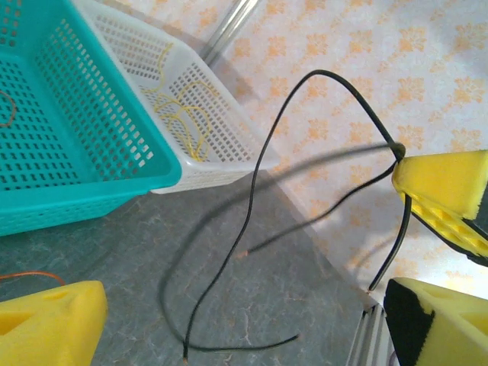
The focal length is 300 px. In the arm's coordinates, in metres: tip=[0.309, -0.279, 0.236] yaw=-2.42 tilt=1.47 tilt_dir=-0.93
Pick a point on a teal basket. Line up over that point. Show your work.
Teal basket: at (84, 149)
Spot straight below the gripper: below the picture
Error right in the picture ≈ -0.100 m
Error up in the picture ≈ 0.274 m
Picture right, in the arm's axes = (cos(yaw), sin(yaw)) = (cos(-2.42), sin(-2.42)) = (-0.751, -0.661)
Picture up, in the arm's axes = (-sin(yaw), cos(yaw)) = (0.661, -0.751)
Move = error right · picture right + error up · picture up = -0.100 · (-0.751, -0.661) + 0.274 · (0.661, -0.751) = (0.256, -0.140) m
New position = tip + move = (0.309, -0.279) + (0.256, -0.140) = (0.565, -0.419) m
Distance to move = √(0.256² + (-0.140)²) = 0.292 m
Lined up before moving (within 0.02 m)? 0.292 ≥ 0.02, so no
